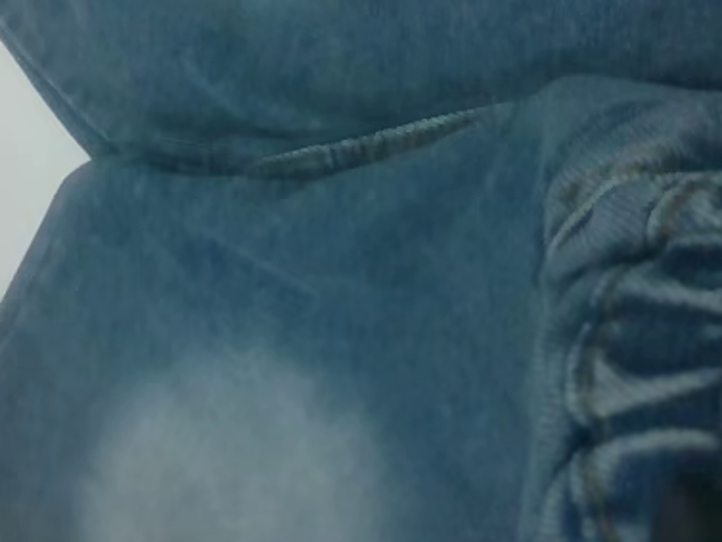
Depth of point column 219, row 6 from the viewer? A rough figure will do. -> 38 cm
Check whether the distance from the camera to point column 332, row 299 exceeds 70 cm. -> nope
Could you work out the distance between point column 284, row 280 and point column 332, row 299? A rough figure will do. -> 2 cm
how far away is point column 276, row 338 from the camera in this shot
A rough figure will do. -> 39 cm
